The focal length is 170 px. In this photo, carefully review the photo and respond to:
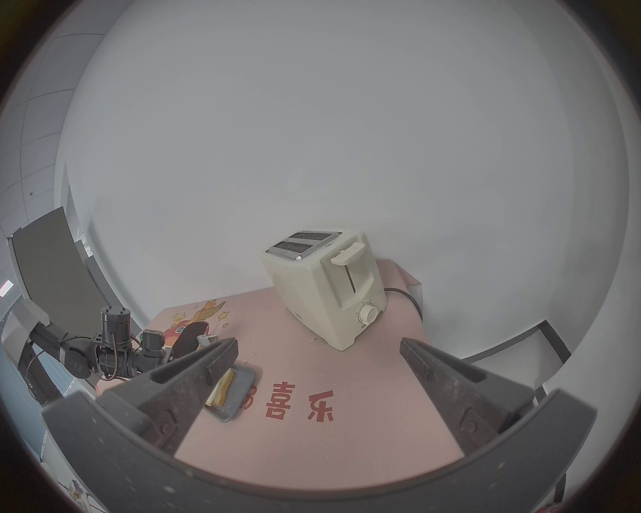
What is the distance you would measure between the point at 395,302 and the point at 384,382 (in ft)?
0.520

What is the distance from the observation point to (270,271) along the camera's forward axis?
1.123 ft

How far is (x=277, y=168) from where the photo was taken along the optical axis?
393 millimetres

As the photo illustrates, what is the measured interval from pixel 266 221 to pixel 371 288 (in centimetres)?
32.9

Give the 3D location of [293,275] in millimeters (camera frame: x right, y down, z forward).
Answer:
(-37, 25, 240)

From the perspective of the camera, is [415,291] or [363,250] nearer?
[363,250]

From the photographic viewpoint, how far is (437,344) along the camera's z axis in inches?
22.56

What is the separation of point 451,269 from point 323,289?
1.447 feet

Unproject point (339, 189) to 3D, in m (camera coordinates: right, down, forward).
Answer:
(0.045, -0.161, 0.397)

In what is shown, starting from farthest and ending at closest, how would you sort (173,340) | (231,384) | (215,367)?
1. (173,340)
2. (231,384)
3. (215,367)

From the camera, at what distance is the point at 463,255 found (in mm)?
416

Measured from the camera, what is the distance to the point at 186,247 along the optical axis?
0.541 m

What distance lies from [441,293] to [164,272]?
1.100 metres

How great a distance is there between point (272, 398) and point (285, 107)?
581mm

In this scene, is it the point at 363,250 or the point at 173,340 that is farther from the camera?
the point at 173,340

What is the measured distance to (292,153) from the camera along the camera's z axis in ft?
1.224

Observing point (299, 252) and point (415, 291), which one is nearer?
point (299, 252)

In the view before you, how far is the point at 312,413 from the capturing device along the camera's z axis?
0.184 m

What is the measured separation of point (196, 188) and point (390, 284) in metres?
0.602

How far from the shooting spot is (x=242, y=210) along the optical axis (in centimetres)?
45.3

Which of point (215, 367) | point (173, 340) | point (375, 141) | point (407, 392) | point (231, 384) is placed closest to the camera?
point (215, 367)

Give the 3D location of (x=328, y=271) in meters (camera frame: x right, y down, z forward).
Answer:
(0.010, 0.018, 0.222)

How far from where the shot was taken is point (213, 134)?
1.198ft
